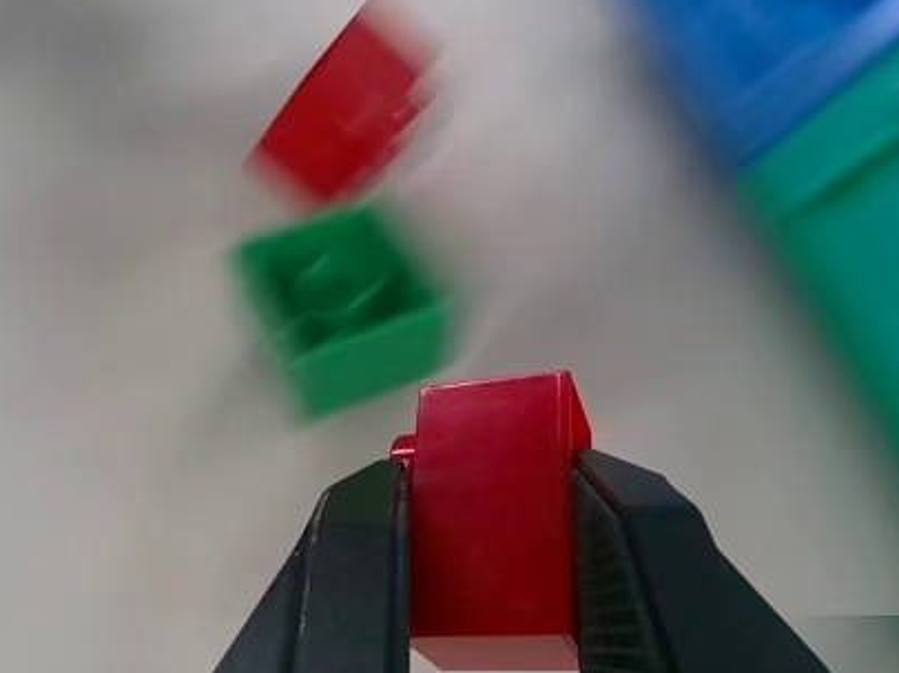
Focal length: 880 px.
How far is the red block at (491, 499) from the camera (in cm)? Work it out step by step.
Actual span ≈ 3.2 cm
Opposite edges: (491, 381), (491, 669)
Span in pixels = 669 − 381 = 288 px
Depth = focal length × actual span / span in pixels = 880 × 3.2 / 288 = 9.8 cm
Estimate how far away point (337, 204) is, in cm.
19.7
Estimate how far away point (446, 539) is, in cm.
9.3
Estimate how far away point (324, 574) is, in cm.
7.3
